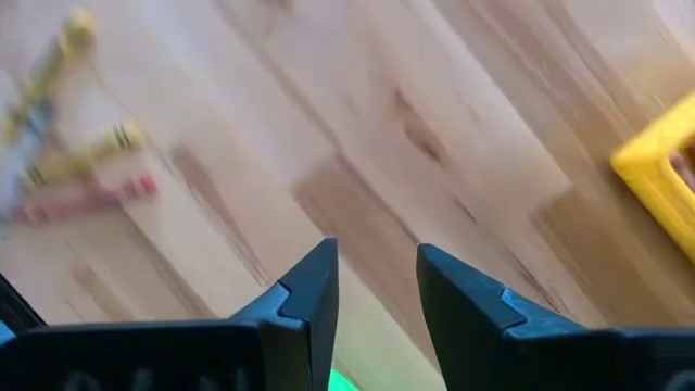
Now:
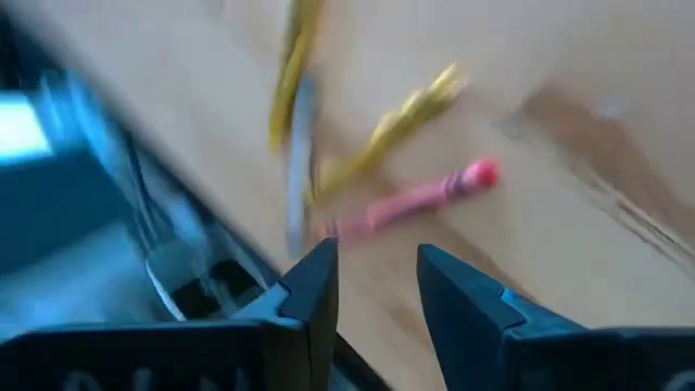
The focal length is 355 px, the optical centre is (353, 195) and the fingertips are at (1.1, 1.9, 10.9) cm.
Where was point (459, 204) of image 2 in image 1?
[133, 200]
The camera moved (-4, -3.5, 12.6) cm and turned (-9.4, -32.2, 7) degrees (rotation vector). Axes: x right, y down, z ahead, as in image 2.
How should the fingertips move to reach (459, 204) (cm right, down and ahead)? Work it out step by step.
Same point in image 1: (133, 200)
Lens distortion: small
Without the rotation = (133, 200) rotated by (9.4, 32.2, -7) degrees = (353, 155)
Disparity in x = 353 - 459 = -106 px
Pixels from centre = 353 - 353 = 0 px
Depth = (focal length · move right - pixels from centre · move ahead) / disparity = (355 · (-4) - 0 · 12.6) / (-106) = (-1420 - 0) / (-106) = -1420 / (-106) = 13.4 cm
Right of the camera = (x - centre x) · depth / focal length = (459 - 353) · 13.4 / 355 = 4.0 cm
Down from the camera = (y - centre y) · depth / focal length = (204 - 195) · 13.4 / 355 = 0.3 cm
Offset = (right, down, depth) - fingertips = (4.0, 0.3, 13.4) - (1.1, 1.9, 10.9) = (2.9, -1.6, 2.5) cm
Between the fingers? no
